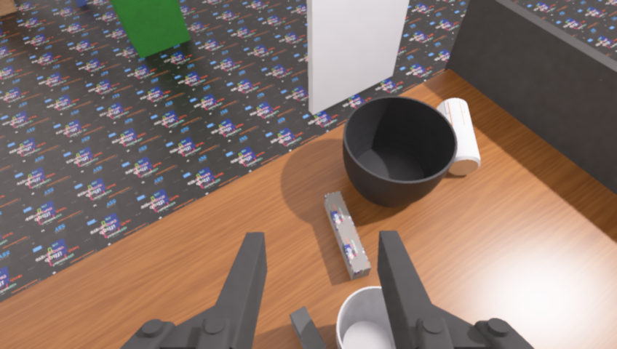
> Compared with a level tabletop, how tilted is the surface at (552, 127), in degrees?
90
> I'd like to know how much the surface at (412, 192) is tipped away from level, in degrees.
87
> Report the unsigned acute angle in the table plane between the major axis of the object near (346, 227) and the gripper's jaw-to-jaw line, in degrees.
73
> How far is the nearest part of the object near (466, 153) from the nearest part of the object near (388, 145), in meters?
0.019
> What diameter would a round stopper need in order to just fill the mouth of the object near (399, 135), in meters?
0.156
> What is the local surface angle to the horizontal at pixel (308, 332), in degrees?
0
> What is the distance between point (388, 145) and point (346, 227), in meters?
0.192
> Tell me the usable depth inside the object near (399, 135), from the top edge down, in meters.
0.101
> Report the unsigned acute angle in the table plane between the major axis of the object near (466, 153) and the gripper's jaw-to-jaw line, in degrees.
86
